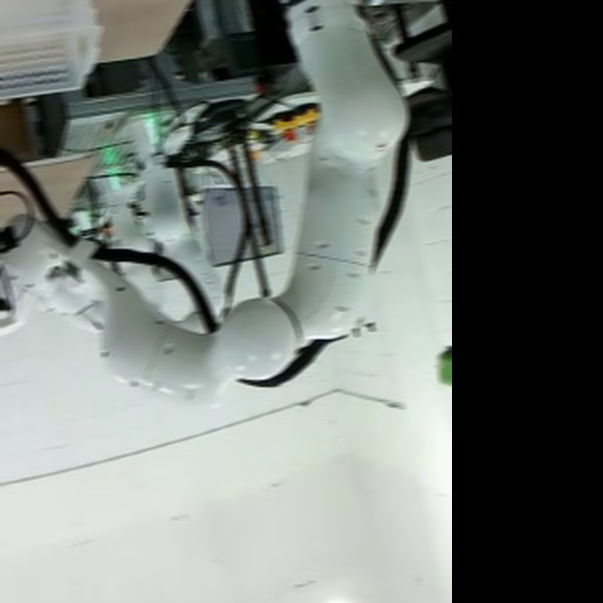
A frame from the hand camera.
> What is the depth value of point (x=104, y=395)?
approximately 457 cm
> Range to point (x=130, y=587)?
approximately 450 cm
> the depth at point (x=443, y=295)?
approximately 373 cm
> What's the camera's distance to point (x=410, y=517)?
approximately 449 cm
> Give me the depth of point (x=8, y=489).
approximately 432 cm
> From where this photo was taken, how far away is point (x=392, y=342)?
approximately 432 cm
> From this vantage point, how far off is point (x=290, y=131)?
approximately 223 cm
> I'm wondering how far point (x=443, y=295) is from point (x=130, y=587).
approximately 295 cm
